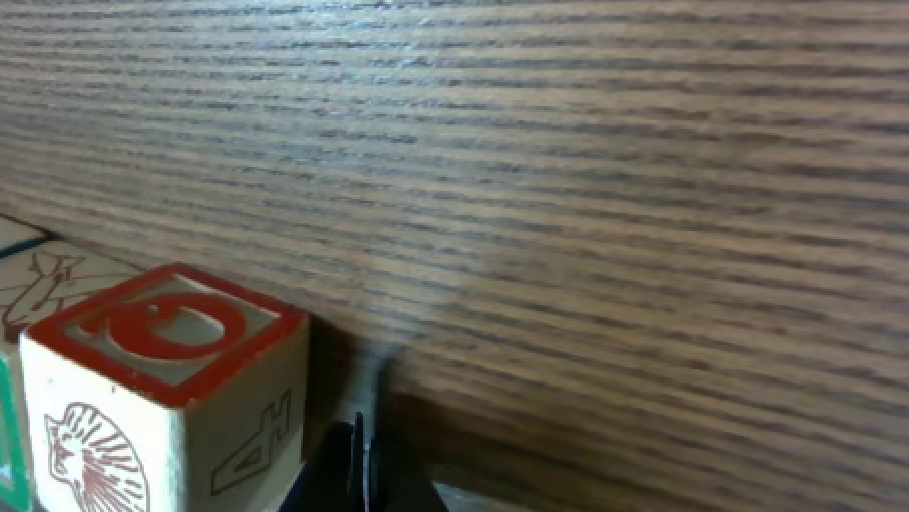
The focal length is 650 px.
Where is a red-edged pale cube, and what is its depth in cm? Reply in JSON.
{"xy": [167, 364], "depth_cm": 8.5}
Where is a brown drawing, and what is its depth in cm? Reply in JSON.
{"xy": [97, 464], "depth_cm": 8.6}
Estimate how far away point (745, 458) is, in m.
0.074
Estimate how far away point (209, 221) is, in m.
0.105
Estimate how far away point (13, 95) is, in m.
0.120
